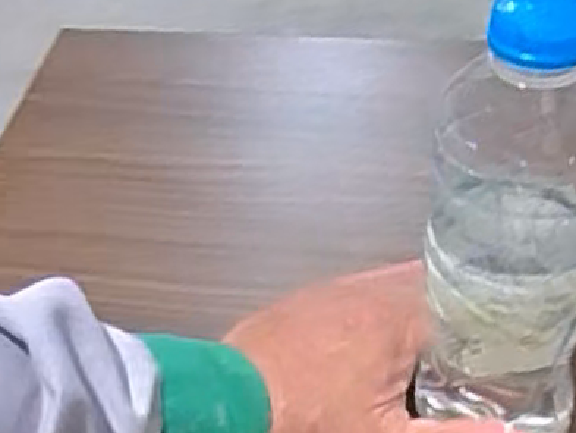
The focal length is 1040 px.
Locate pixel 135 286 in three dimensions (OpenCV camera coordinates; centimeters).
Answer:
(-8.0, 3.7, 54.3)

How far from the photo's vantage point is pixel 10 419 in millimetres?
346

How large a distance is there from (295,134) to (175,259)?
12.2 centimetres

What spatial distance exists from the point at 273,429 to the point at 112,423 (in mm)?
81

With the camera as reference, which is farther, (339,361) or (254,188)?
(254,188)

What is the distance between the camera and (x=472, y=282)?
1.230ft

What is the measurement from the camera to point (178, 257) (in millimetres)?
555

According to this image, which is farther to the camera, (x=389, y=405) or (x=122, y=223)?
(x=122, y=223)

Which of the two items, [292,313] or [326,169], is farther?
[326,169]

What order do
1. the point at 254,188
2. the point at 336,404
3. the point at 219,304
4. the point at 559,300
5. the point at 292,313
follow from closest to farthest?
the point at 559,300 → the point at 336,404 → the point at 292,313 → the point at 219,304 → the point at 254,188

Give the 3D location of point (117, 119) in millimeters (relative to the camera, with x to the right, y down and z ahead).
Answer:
(-105, -60, 637)

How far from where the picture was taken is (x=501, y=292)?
37.0 cm

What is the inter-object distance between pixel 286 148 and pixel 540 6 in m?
0.296

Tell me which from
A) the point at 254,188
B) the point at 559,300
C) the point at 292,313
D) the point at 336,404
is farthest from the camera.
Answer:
the point at 254,188

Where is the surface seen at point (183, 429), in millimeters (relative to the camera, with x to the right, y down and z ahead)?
(-40, 82, 403)

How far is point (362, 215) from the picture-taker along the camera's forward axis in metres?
0.581

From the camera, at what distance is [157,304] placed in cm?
53.5

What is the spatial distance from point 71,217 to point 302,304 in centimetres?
16.3

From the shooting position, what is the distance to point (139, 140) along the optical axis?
2.040ft

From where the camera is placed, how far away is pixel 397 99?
634 mm

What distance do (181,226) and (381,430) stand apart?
0.192 meters

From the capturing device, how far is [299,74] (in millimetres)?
675
